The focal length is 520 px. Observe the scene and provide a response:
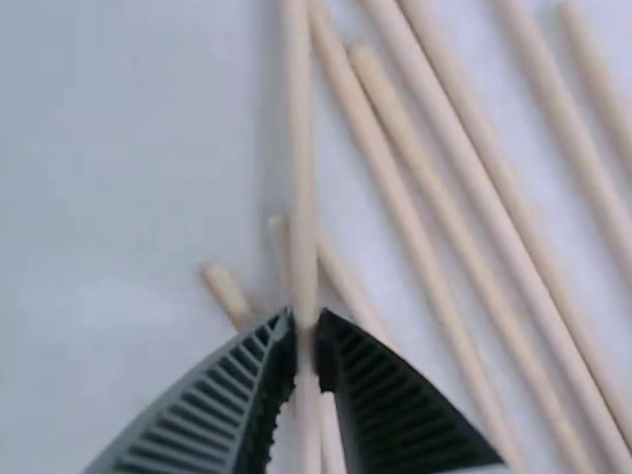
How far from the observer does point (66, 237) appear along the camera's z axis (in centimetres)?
13.9

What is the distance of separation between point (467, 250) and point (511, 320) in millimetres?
26

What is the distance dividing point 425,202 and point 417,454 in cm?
7.0

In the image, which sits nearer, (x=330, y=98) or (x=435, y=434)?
(x=435, y=434)

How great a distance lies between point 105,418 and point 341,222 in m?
0.095

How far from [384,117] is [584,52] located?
50 millimetres

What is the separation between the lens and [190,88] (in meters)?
0.125

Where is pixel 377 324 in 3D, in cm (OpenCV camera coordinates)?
(1.8, 2.5, 15.1)

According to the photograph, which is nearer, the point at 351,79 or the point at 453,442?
the point at 453,442

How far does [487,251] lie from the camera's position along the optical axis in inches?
5.66

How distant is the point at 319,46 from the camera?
0.406 ft

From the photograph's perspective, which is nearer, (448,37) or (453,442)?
(453,442)

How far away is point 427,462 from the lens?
0.086 m

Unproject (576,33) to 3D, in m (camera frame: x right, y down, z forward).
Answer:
(0.062, -0.048, 0.122)

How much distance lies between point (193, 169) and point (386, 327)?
0.236ft

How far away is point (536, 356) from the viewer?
6.10 inches

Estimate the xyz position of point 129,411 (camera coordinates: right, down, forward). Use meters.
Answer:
(-0.057, 0.053, 0.159)

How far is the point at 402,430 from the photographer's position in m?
0.093

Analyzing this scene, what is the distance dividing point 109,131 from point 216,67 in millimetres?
31

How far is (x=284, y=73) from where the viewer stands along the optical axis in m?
0.124

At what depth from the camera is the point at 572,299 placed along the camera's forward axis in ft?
0.488
